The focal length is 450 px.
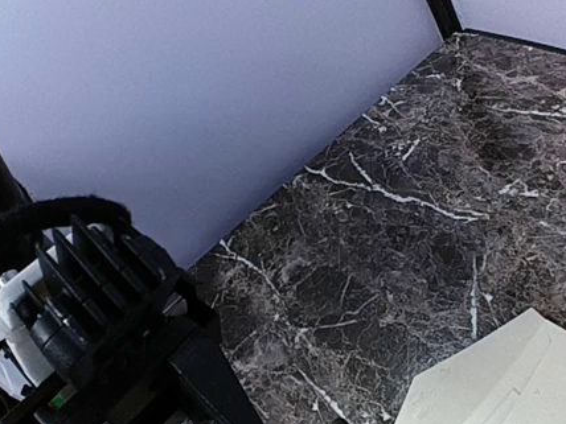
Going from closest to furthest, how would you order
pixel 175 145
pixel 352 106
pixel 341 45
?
pixel 175 145 → pixel 341 45 → pixel 352 106

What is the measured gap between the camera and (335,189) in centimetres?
58.4

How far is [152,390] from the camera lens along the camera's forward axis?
6.12 inches

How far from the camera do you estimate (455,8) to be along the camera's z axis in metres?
0.68

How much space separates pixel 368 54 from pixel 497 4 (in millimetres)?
223

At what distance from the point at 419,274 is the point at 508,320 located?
0.350 feet

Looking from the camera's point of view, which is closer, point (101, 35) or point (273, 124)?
point (101, 35)

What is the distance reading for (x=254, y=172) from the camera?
0.67m

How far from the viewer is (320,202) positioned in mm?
583

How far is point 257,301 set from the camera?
1.732ft

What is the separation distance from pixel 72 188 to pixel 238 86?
264 millimetres

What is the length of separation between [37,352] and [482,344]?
325 millimetres

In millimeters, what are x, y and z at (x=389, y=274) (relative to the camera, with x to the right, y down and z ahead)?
(109, 64, 454)

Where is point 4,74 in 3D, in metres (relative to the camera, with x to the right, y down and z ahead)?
(-0.335, -0.166, 0.458)

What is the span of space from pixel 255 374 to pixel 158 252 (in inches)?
15.62

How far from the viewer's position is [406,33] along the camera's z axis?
0.69 m

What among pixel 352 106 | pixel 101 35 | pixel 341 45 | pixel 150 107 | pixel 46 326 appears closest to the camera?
pixel 46 326

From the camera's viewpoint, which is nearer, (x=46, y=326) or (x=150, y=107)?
(x=46, y=326)

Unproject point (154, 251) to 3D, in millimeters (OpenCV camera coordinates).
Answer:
(-28, 9, 96)

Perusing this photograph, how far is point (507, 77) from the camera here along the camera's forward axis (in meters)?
0.54

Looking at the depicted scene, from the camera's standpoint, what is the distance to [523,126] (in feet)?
1.57

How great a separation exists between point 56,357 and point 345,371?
0.36 m

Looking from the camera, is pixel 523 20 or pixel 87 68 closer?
pixel 87 68
